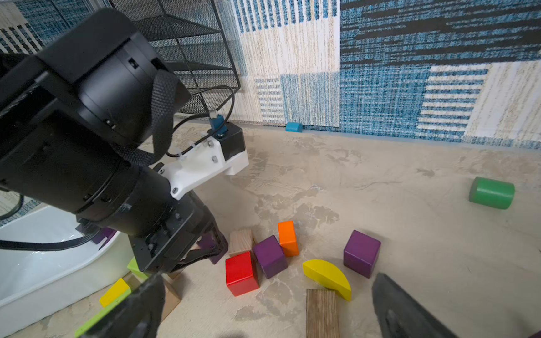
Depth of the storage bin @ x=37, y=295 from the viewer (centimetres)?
24.4 centimetres
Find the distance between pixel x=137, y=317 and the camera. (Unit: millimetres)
76 millimetres
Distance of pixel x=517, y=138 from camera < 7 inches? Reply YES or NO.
NO
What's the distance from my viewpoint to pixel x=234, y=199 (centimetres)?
36.1 centimetres
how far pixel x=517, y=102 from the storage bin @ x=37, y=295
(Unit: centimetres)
67.6 centimetres
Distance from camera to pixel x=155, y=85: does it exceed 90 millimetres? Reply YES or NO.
YES
